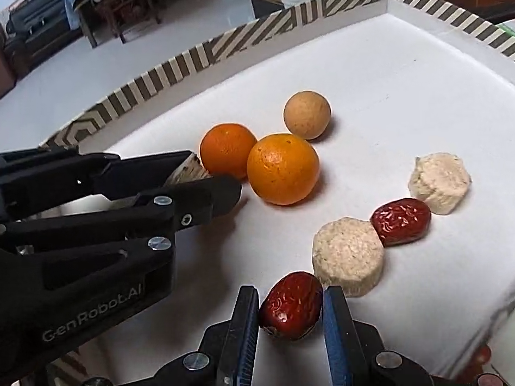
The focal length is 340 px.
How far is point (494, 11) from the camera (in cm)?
28.8
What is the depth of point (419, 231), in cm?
13.8
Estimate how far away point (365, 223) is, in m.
0.14
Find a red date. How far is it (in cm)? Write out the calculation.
Pixel: (290, 305)
Edges: (275, 336), (312, 274)
Size in pixels = √((312 - 275)² + (336 - 274)²) = 72 px
Physical size ≈ 2.6 cm
Distance from the camera = focal length · physical size / size in pixels = 340 · 2.6 / 72 = 12.3 cm
